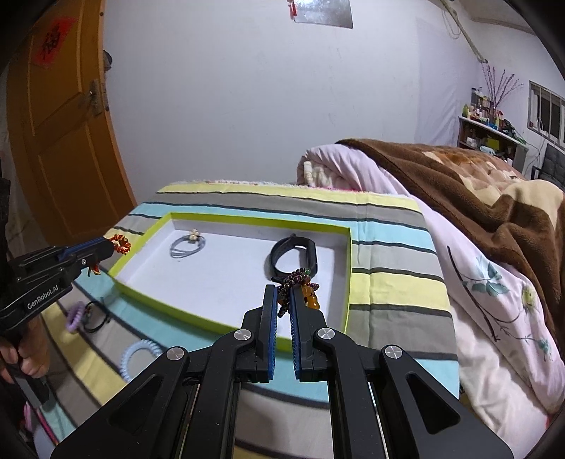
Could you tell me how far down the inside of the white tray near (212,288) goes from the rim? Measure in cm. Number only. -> 3
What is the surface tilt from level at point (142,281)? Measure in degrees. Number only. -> 2
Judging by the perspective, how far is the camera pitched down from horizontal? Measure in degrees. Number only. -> 36
